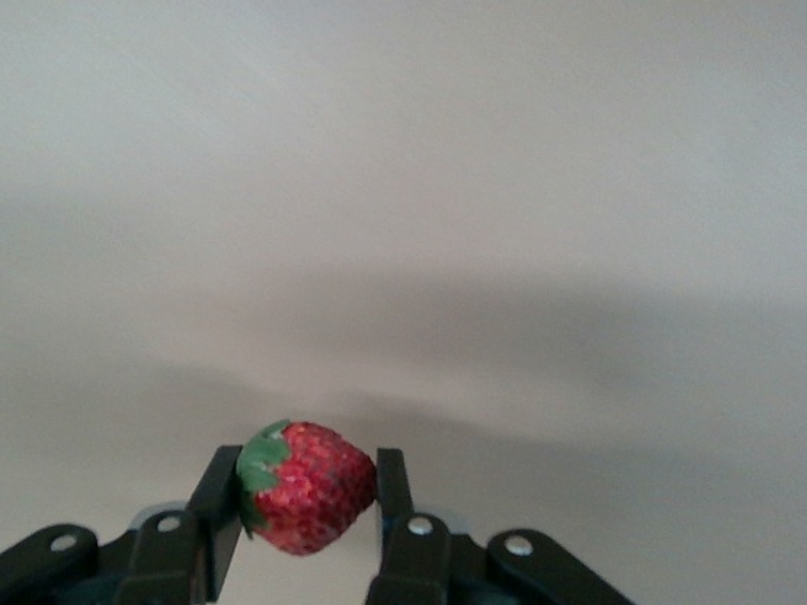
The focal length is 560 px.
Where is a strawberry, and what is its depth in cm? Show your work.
Pixel: (306, 477)
Edge pixels: (250, 535), (341, 437)
Apparent size = √((341 - 250)² + (535 - 437)²) = 134 px
Actual size ≈ 3.3 cm
Distance from the camera = focal length × actual size / apparent size = 560 × 3.3 / 134 = 13.8 cm
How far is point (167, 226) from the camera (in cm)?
20.9
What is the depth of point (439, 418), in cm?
21.4
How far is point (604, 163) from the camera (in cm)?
19.6
